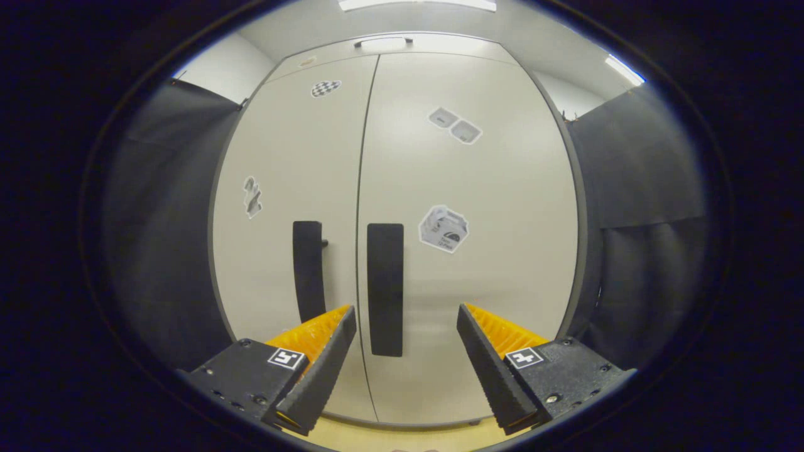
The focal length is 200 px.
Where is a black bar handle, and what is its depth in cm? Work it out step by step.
Location: (386, 233)
Edge pixels: (367, 290), (402, 290)
Size in the image = 402 - 367 = 35 px
Actual size: about 3.0 cm
Depth = focal length * actual size / size in the image = 200 * 3.0 / 35 = 17.1 cm
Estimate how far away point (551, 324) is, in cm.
17.6
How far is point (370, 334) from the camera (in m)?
0.166
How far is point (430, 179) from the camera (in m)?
0.190
